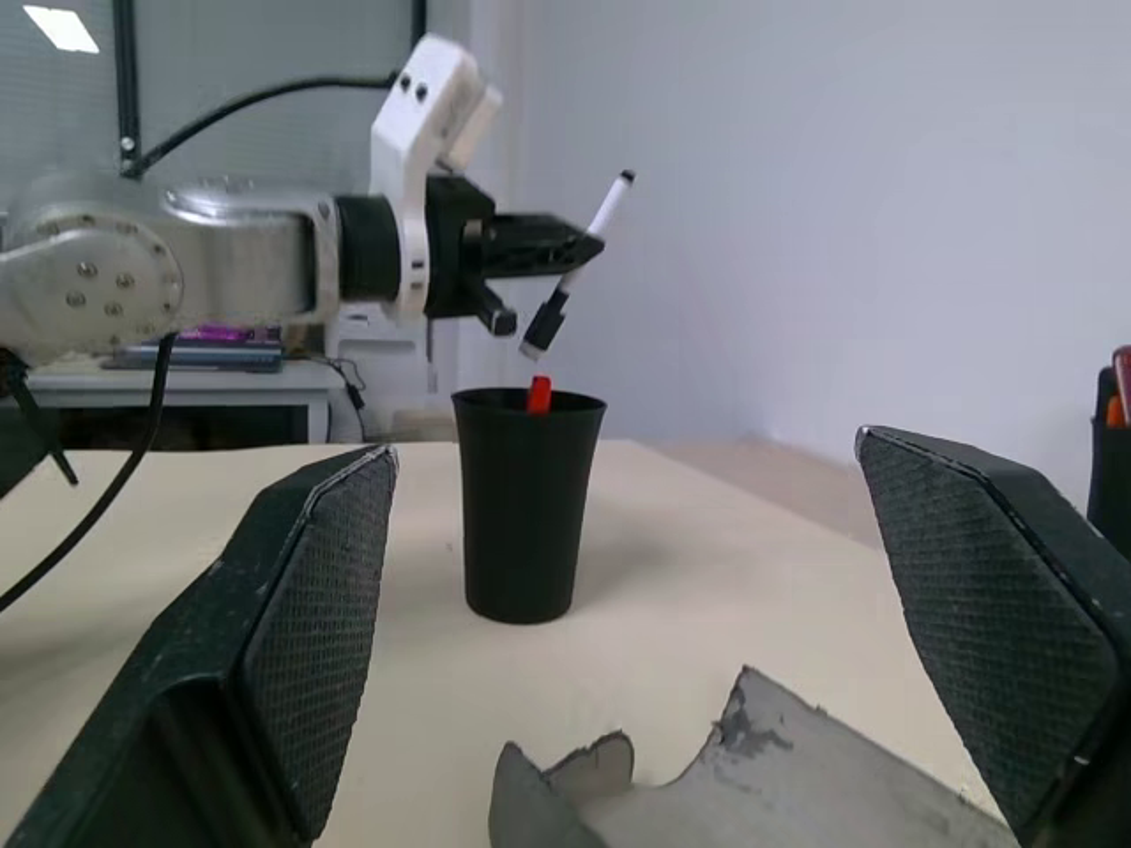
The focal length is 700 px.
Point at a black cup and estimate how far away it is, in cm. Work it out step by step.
Pixel: (516, 569)
Edge pixels: (463, 506), (584, 506)
Size in the image = 584 − 463 = 121 px
True size ≈ 6.3 cm
Depth = focal length × true size / size in the image = 700 × 6.3 / 121 = 36.4 cm
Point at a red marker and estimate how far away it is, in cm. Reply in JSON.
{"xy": [539, 389], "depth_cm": 33.2}
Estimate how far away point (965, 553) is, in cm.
7.6
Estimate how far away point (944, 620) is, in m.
0.080
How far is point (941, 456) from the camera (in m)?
0.082
